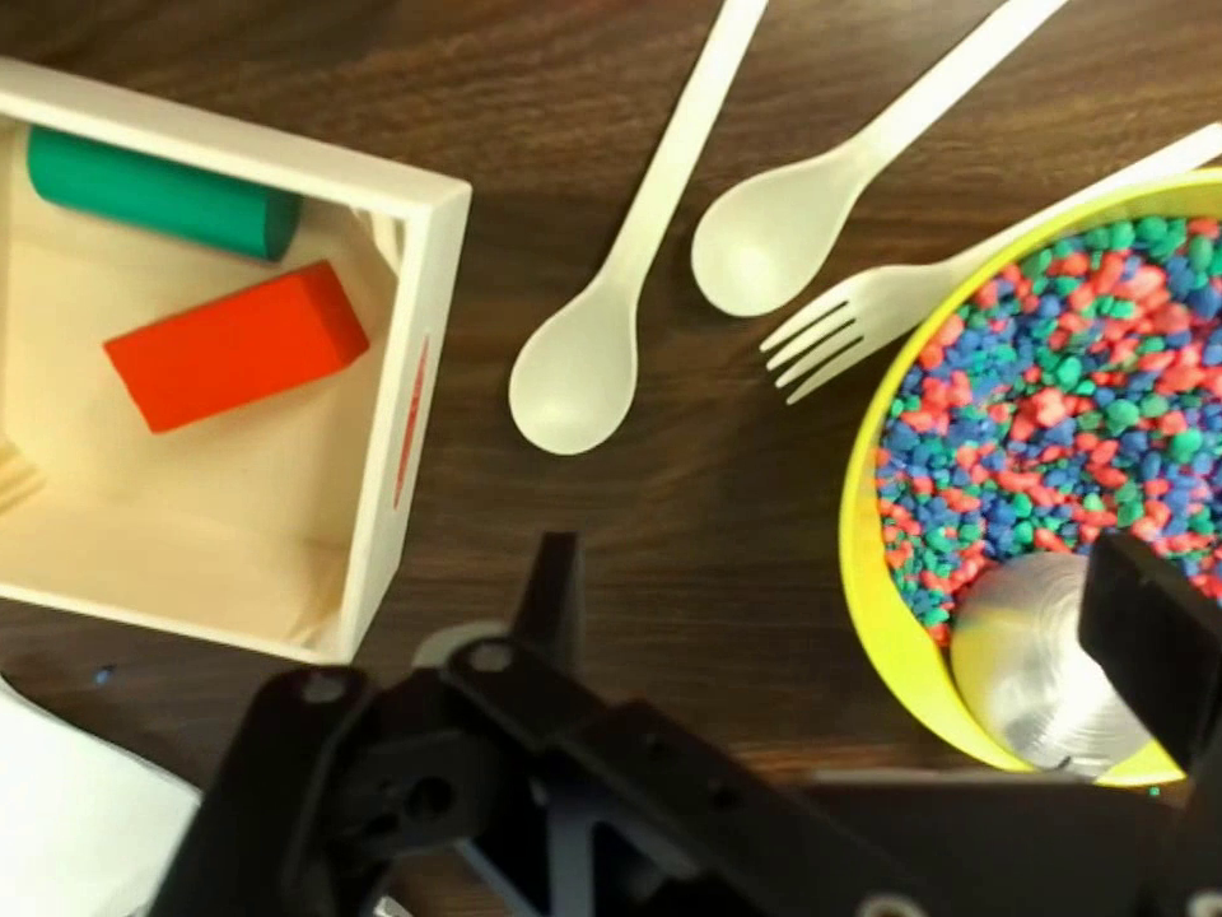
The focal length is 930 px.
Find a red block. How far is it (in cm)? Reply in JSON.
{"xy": [239, 349], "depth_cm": 26.2}
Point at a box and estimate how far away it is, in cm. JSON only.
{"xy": [149, 508], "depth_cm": 30.9}
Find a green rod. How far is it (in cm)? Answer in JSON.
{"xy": [157, 192], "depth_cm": 24.7}
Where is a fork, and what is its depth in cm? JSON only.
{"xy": [889, 299], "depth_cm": 28.9}
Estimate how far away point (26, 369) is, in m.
0.293
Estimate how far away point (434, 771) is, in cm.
11.3
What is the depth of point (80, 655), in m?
0.332
